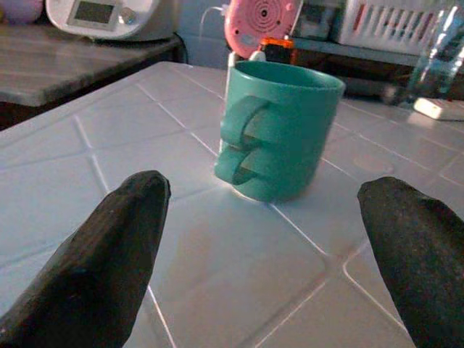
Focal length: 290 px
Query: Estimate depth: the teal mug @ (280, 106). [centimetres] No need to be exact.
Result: Its depth is about 18 centimetres.
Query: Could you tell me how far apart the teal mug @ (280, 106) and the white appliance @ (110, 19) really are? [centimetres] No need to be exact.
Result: Close to 68 centimetres.
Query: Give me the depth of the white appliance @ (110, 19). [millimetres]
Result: Roughly 693 millimetres from the viewpoint.
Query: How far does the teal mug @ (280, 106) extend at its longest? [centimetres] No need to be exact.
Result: About 11 centimetres, I think.
